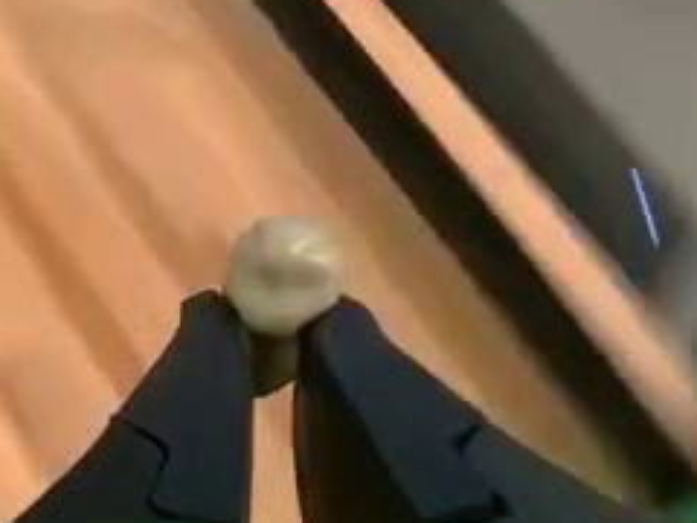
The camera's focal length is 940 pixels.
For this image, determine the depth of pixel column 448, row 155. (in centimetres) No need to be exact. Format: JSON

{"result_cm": 38}

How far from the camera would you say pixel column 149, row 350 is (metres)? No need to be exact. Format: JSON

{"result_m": 0.37}

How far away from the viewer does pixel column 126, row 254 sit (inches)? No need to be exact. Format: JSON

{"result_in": 15}

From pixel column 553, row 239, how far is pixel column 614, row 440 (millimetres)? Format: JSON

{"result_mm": 77}

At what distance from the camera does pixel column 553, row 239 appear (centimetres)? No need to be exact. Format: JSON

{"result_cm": 38}

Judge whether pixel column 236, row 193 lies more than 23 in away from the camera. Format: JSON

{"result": false}

